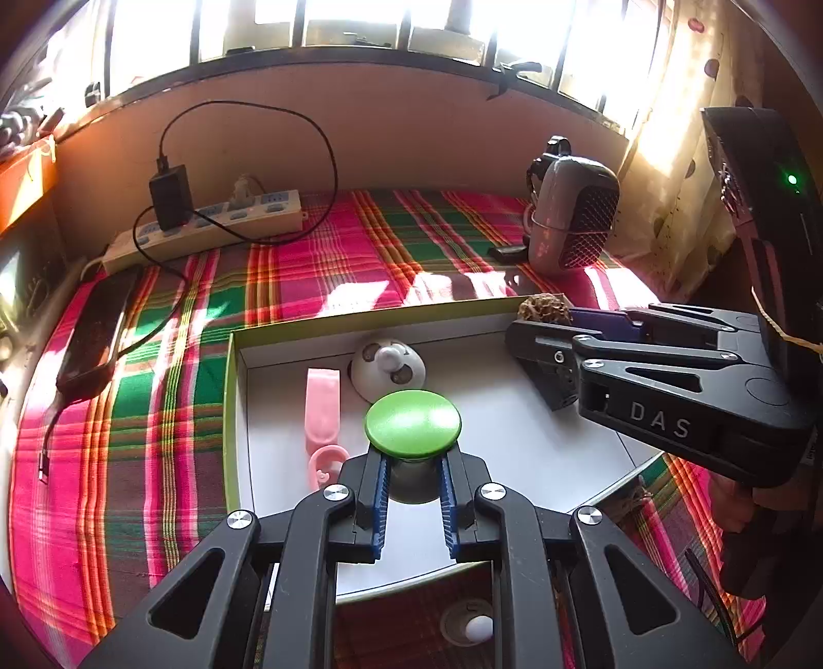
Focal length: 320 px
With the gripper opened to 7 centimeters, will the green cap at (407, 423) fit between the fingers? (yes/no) yes
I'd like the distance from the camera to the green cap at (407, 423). The camera is 10.5 centimeters from the green cap at (407, 423).
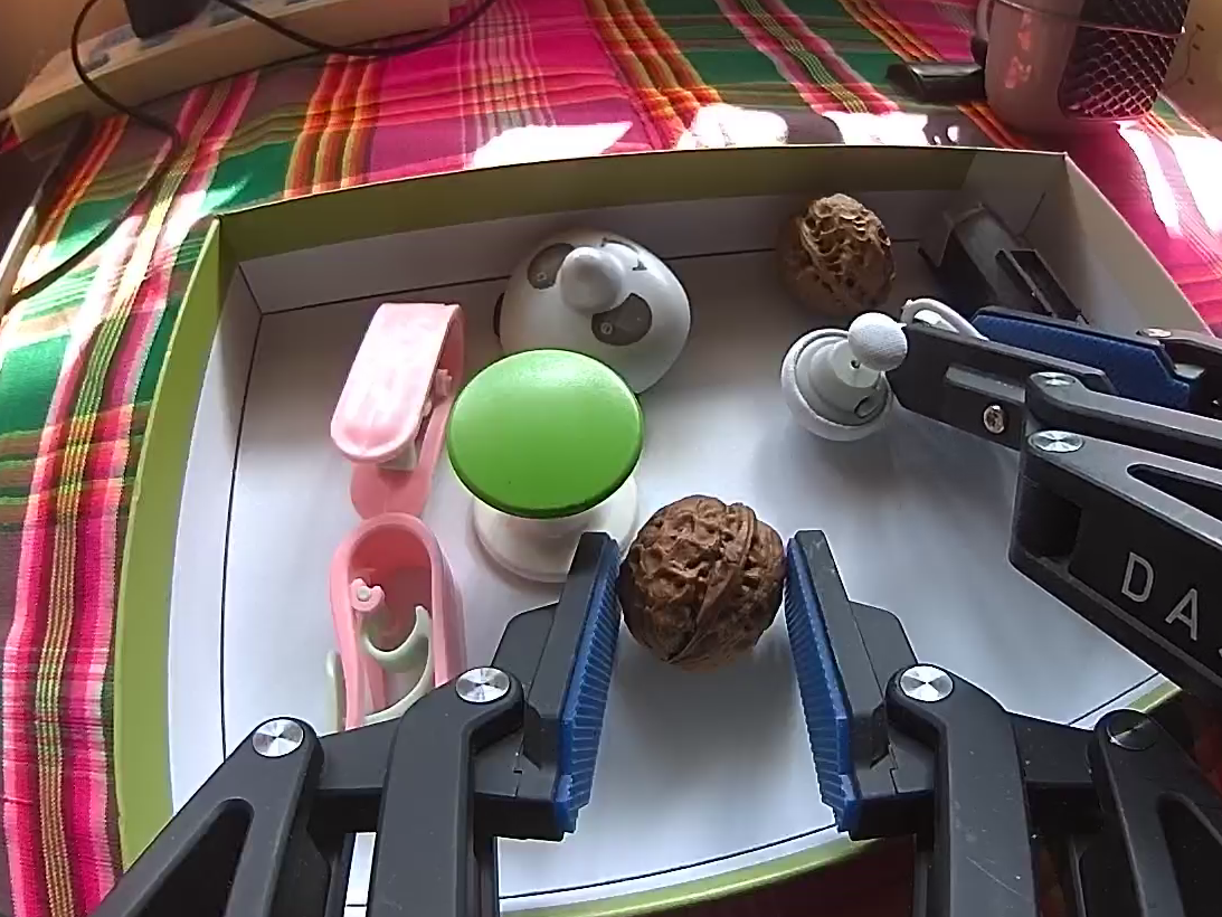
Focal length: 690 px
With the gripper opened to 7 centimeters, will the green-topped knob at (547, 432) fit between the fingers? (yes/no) yes
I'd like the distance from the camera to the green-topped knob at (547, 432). The camera is 11.1 centimeters from the green-topped knob at (547, 432).
